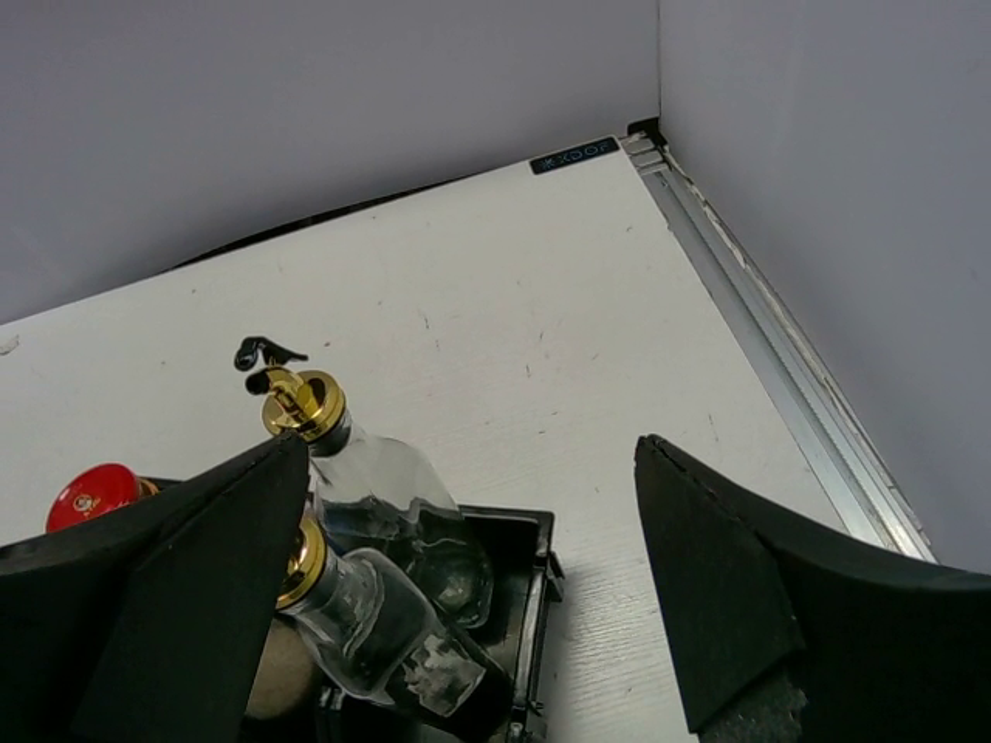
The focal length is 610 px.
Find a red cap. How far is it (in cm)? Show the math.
Position in the image: (104, 488)
Endpoints: (50, 509), (135, 476)
Apparent size = √((135 - 50)² + (509 - 476)²) = 91 px
Actual size ≈ 6.0 cm
Depth = focal length · actual size / apparent size = 610 · 6.0 / 91 = 40.2 cm
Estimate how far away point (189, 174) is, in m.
0.738
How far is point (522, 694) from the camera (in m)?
0.341
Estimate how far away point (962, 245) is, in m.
0.354
